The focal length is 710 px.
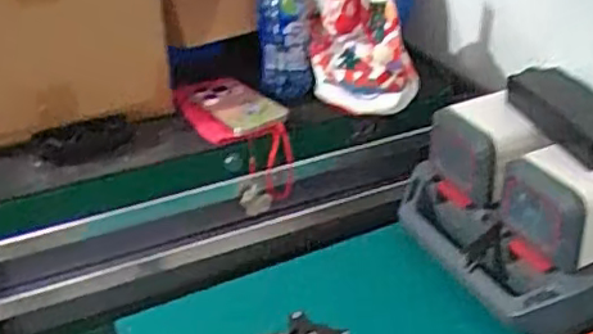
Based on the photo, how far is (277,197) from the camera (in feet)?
2.998

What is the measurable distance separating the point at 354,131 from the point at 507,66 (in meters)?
0.267

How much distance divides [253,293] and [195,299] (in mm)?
65

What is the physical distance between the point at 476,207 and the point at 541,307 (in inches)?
5.89

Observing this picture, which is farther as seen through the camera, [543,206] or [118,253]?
[118,253]

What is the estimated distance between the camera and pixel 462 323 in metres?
0.751

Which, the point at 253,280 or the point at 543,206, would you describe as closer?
the point at 543,206

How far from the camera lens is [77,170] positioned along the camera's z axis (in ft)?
2.638

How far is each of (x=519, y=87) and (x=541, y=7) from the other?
0.612 feet

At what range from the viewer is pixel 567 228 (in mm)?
709

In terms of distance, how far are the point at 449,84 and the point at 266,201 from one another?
0.355m

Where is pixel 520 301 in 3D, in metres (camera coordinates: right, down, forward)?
(0.233, 0.140, 0.736)

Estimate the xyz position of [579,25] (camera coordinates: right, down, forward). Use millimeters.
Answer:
(405, -203, 990)

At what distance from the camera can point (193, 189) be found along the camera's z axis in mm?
857

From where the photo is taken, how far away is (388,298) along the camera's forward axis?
790 mm

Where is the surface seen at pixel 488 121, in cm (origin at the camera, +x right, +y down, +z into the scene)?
(21.7, -5.1, 79.4)

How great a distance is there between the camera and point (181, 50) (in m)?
1.003

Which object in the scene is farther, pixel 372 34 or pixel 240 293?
pixel 372 34

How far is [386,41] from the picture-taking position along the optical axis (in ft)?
2.844

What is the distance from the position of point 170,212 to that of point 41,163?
153 millimetres

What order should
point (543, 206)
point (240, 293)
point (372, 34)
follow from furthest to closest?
1. point (372, 34)
2. point (240, 293)
3. point (543, 206)

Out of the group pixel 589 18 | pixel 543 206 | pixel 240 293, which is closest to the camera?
pixel 543 206

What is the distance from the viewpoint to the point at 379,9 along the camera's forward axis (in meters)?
0.916
